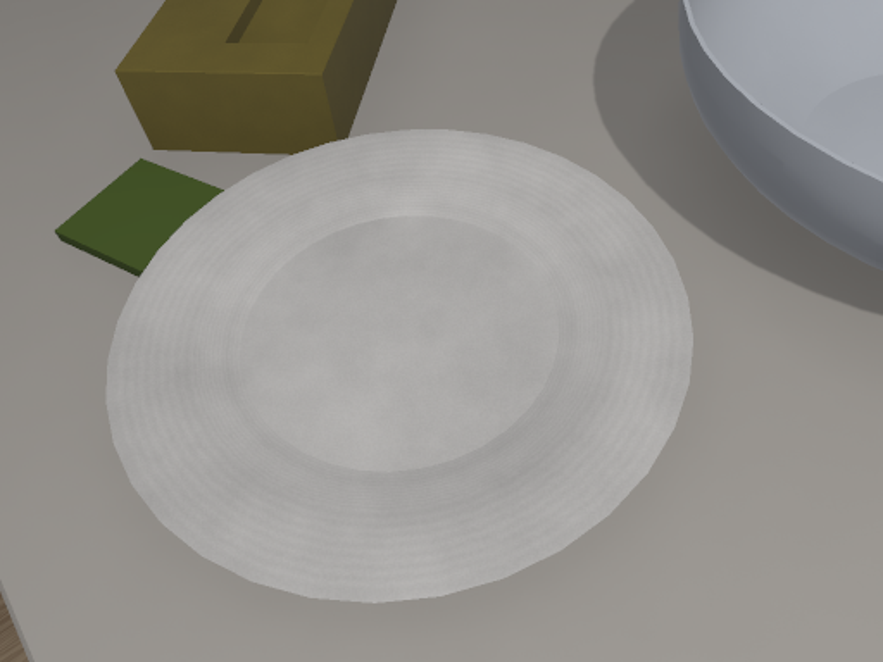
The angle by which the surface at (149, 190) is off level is 0 degrees.
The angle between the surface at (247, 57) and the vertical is 90 degrees.
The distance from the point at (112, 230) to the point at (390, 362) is 14.5 cm.
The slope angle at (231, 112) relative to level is 90 degrees.
